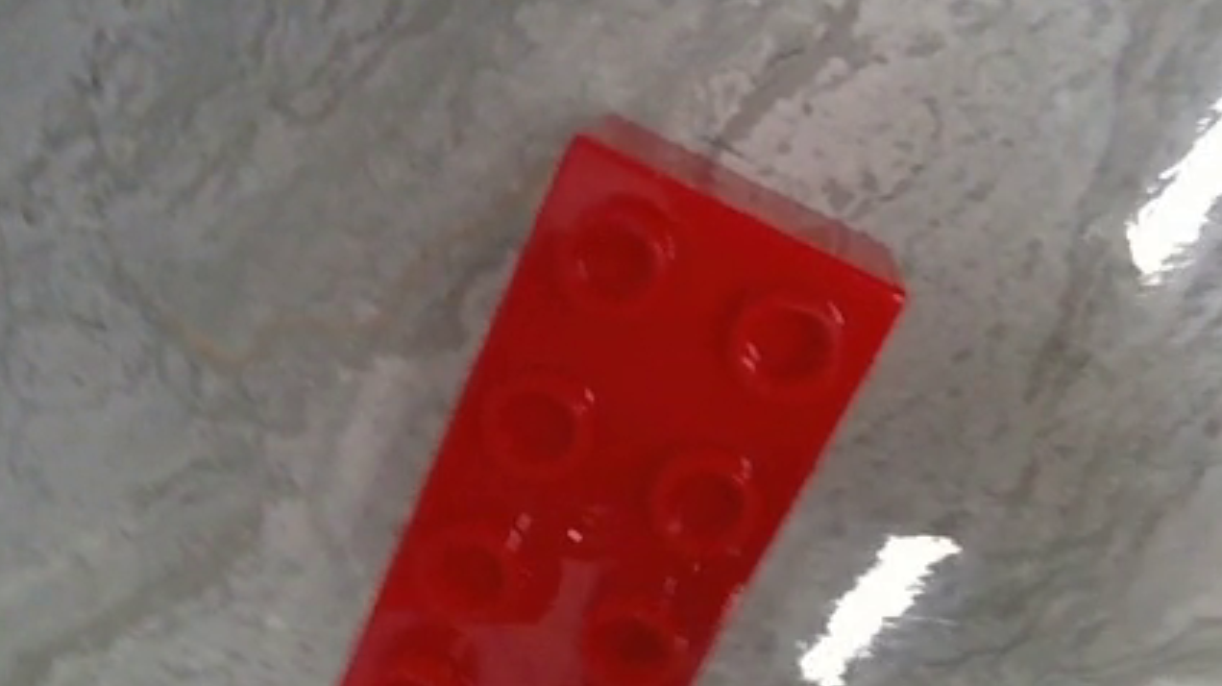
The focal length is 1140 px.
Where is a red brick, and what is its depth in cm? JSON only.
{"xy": [623, 468], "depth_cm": 10.1}
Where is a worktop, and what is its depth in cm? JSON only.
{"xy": [162, 93], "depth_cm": 11.6}
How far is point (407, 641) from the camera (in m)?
0.111
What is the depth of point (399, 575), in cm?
10.9
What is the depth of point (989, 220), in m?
0.111
